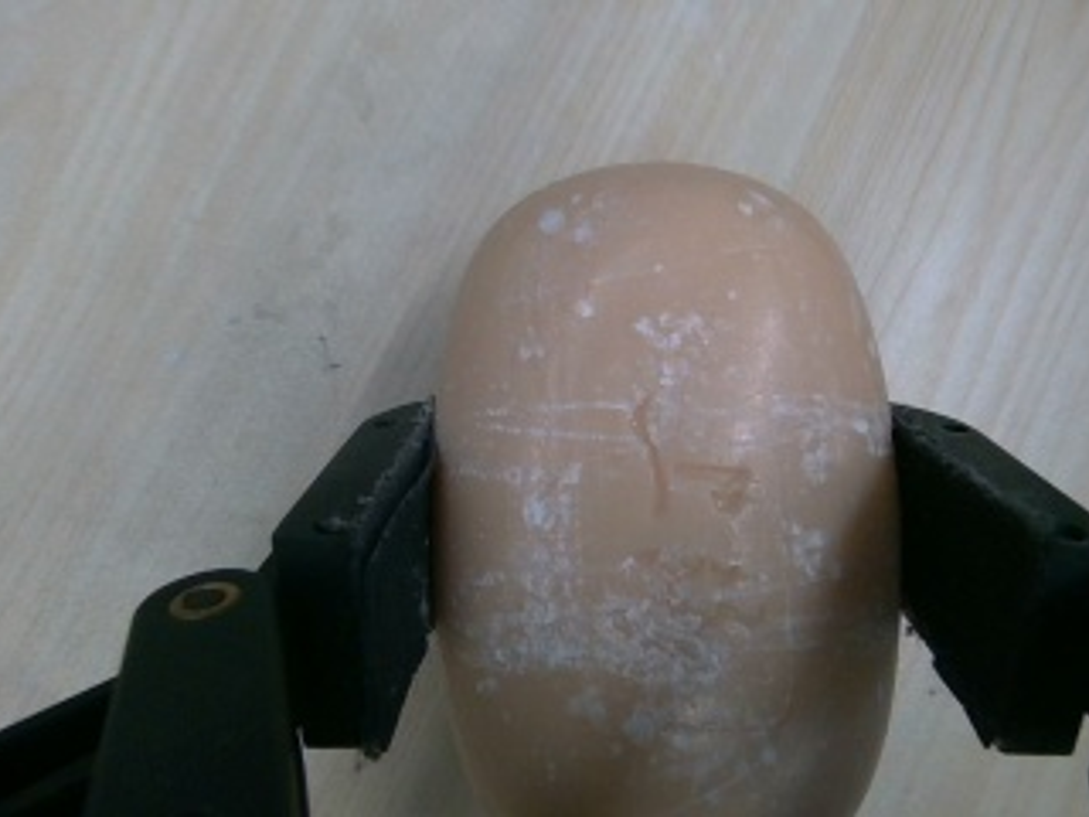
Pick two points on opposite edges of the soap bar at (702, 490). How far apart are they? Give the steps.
Physical span ≈ 5.3 cm
Endpoints: (437, 490), (893, 490)
Apparent span = 893 - 437 = 456 px
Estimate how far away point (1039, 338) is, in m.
0.139
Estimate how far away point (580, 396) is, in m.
0.081
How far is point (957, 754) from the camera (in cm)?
12.8
